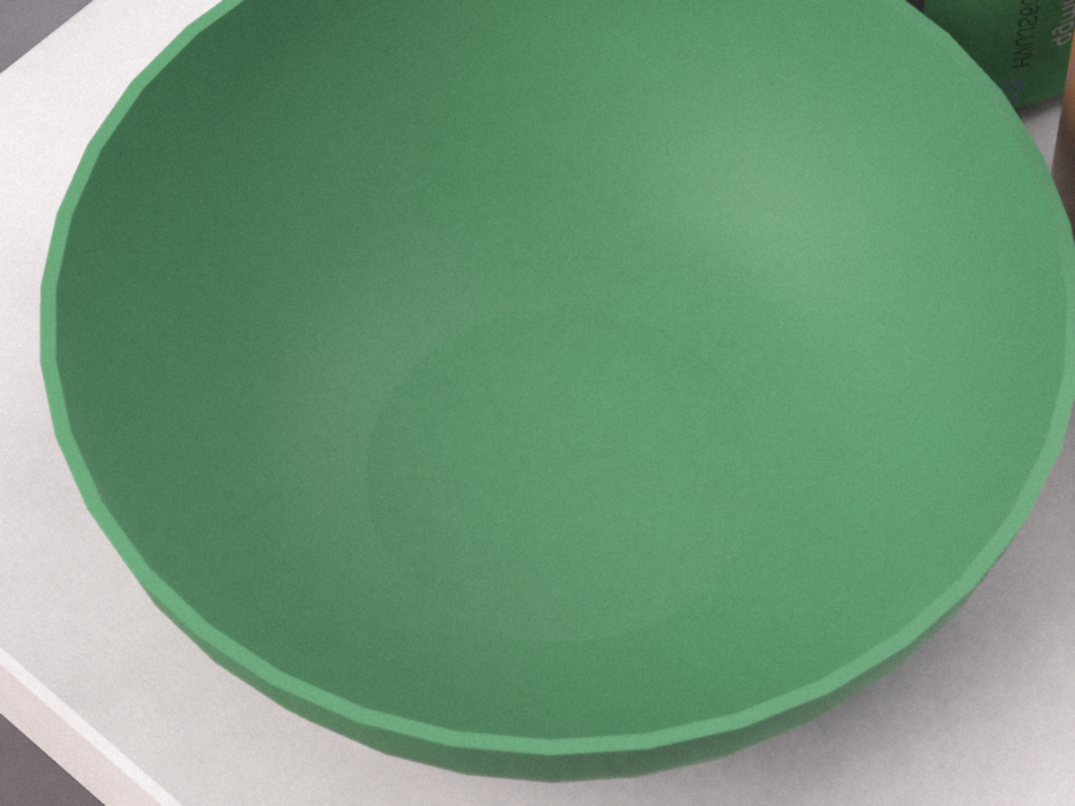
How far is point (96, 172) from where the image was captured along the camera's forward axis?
735mm

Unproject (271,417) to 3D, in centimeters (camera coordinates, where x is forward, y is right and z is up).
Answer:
(76.8, -5.3, -0.3)

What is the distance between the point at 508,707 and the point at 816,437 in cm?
8.8

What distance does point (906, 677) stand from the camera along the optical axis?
746 mm

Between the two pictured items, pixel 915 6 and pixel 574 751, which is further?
pixel 915 6

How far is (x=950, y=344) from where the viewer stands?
75.5 cm

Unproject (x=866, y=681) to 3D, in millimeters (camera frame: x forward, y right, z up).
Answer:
(679, 58, -49)

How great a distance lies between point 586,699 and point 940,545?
74mm

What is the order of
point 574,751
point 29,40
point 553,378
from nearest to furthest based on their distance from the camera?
point 574,751 → point 553,378 → point 29,40

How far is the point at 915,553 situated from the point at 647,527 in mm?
58

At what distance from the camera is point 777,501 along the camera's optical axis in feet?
2.501

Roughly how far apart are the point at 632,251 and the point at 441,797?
128mm

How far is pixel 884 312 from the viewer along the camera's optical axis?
0.769 meters

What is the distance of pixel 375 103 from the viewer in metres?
0.784

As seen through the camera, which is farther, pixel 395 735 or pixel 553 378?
pixel 553 378

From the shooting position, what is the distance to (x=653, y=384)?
0.779 m

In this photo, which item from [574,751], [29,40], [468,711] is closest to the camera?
[574,751]

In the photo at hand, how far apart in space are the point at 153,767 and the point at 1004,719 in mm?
164

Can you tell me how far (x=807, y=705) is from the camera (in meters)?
0.670

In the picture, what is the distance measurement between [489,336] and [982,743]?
133 millimetres

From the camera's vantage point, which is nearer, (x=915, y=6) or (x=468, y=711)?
(x=468, y=711)

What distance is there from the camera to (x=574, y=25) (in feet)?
2.576

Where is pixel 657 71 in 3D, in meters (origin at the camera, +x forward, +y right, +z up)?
(0.787, 0.024, 0.068)
